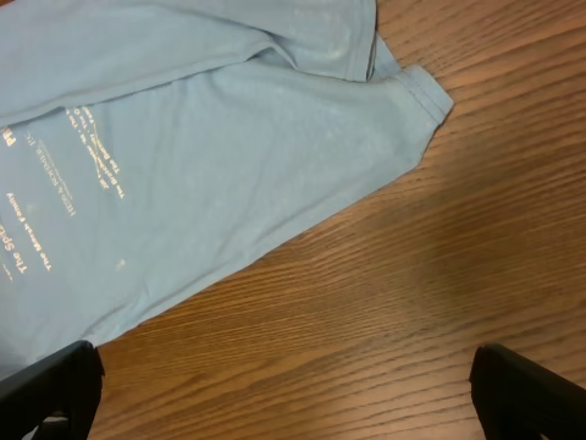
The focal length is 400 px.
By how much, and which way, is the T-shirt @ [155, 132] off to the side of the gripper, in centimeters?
left by 11.0 cm
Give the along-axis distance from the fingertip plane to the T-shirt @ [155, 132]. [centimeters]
25.7 cm
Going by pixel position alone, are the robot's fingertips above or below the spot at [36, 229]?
below
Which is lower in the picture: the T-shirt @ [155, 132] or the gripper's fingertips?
the gripper's fingertips
